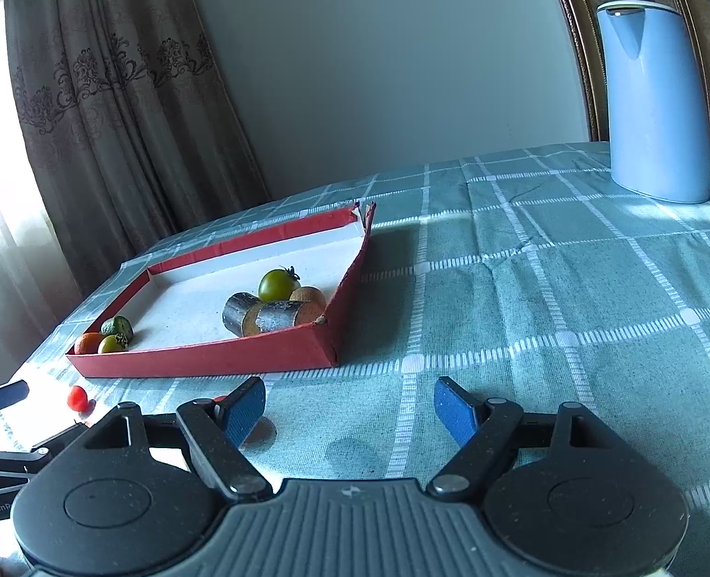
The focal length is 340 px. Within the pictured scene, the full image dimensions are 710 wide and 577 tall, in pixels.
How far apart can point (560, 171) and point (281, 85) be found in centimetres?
109.4

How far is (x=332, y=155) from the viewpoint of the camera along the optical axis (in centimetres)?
121.9

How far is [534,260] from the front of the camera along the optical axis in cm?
23.7

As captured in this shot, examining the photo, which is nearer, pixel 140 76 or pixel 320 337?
pixel 320 337

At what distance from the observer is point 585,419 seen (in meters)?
0.07

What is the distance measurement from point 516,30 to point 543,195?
2.532ft

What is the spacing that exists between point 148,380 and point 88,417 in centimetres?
7.9

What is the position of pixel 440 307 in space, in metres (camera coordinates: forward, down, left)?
(0.228, 0.012, -0.058)

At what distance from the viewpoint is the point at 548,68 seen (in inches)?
28.47

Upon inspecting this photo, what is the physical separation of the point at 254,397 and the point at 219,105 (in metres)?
1.43

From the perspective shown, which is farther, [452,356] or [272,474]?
[452,356]

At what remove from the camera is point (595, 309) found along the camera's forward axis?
0.576 ft

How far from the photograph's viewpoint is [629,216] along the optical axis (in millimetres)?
251

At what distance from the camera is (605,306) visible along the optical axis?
0.17 meters

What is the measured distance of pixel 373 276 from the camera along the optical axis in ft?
0.95

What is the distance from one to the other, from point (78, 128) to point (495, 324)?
1170mm

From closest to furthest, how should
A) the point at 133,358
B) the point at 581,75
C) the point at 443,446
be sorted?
the point at 443,446, the point at 133,358, the point at 581,75

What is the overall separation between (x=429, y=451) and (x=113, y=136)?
1.12 metres

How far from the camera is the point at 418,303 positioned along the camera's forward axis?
9.46 inches

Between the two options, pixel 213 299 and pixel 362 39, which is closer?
pixel 213 299

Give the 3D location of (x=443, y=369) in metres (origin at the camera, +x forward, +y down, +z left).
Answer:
(0.182, 0.044, -0.049)

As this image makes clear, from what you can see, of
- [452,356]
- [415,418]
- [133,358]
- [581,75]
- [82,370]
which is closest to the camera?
[415,418]

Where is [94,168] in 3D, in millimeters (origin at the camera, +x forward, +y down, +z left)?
(787, -374, 788)
